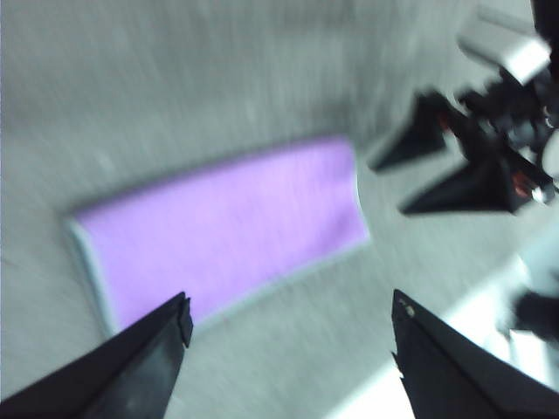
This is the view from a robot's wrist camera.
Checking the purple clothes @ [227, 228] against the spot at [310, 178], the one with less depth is the purple clothes @ [227, 228].
